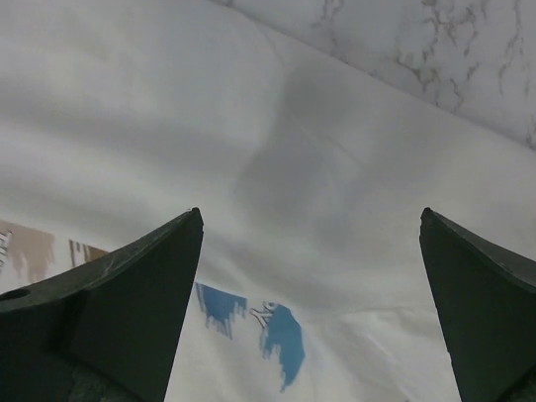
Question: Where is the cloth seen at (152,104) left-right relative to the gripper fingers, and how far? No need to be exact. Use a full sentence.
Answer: The off-center distance of the cloth seen at (152,104) from the gripper centerline is 7 centimetres to the left.

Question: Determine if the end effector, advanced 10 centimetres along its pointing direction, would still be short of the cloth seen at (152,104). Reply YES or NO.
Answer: NO

